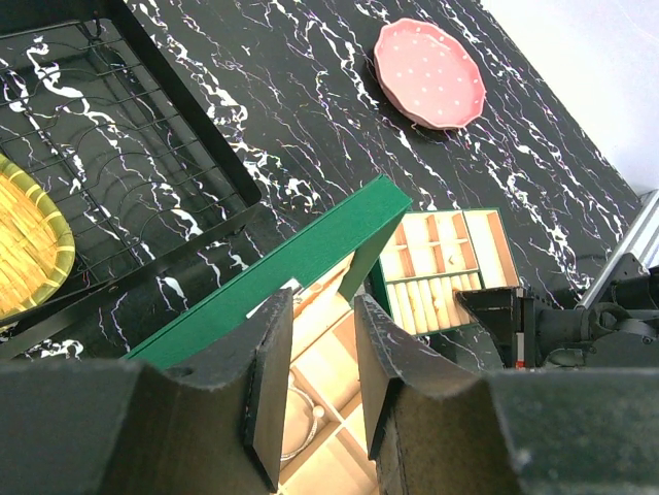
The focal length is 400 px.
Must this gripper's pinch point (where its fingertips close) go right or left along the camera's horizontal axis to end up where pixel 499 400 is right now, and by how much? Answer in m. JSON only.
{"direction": "right", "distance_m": 0.016}

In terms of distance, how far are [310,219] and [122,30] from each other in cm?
29.1

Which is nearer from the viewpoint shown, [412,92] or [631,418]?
[631,418]

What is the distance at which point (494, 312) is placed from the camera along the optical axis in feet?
1.49

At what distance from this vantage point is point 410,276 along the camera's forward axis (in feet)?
1.63

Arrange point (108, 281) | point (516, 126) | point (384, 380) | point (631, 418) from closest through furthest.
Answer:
point (631, 418) → point (384, 380) → point (108, 281) → point (516, 126)

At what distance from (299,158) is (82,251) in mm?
259

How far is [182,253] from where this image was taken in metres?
0.37

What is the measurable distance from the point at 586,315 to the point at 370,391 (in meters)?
0.37

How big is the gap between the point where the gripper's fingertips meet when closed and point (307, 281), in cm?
6.8

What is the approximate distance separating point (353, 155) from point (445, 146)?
0.16 metres

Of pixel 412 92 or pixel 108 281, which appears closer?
pixel 108 281

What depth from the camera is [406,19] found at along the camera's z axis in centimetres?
62.2

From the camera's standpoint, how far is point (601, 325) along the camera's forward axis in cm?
36.3

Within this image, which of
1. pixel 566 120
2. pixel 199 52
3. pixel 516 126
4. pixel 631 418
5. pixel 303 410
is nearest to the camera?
pixel 631 418

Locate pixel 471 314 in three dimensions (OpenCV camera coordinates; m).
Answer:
(0.167, 0.075, 0.478)

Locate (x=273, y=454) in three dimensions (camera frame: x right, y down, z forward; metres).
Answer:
(-0.013, 0.046, 0.091)

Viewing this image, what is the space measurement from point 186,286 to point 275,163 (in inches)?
7.13

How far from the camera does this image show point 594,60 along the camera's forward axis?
0.74 meters

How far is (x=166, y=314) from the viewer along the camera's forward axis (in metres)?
0.39

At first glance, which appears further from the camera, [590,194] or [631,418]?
[590,194]

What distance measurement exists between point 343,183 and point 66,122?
311mm

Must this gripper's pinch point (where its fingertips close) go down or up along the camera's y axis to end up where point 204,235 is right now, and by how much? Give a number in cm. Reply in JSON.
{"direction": "up", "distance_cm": 3.3}

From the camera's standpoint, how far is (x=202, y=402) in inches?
1.76

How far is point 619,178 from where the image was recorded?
756mm

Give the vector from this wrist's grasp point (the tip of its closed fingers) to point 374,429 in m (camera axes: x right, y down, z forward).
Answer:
(0.012, 0.020, -0.061)

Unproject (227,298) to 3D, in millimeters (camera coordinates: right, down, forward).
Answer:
(-52, 24, 202)
